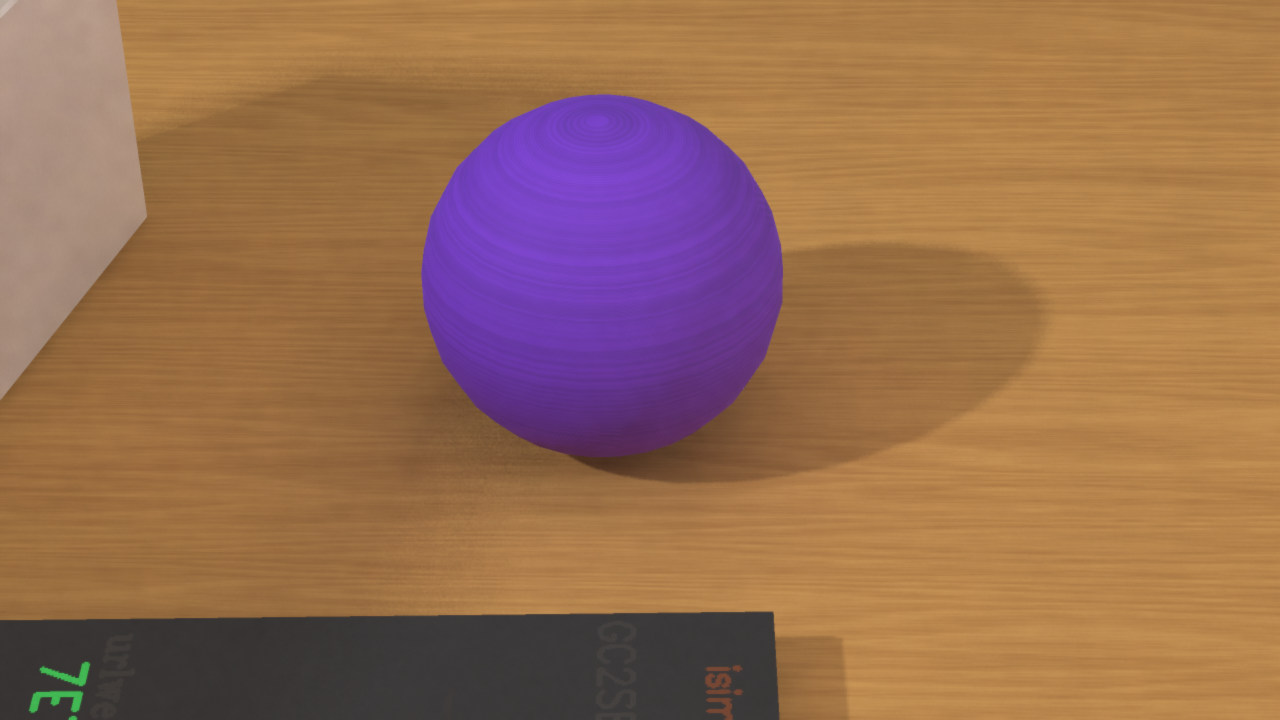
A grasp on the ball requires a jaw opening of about 6.5 cm.
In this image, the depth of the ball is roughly 48.3 cm.
